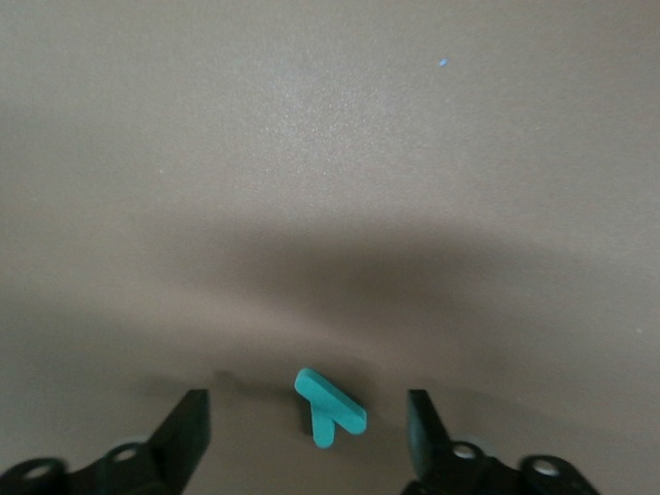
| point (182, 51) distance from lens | 157 millimetres |
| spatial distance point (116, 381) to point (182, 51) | 145 millimetres |
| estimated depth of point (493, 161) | 156 millimetres |
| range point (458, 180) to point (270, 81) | 84 millimetres |
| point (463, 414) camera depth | 172 millimetres |
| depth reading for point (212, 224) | 166 millimetres |
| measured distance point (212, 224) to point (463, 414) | 134 millimetres |
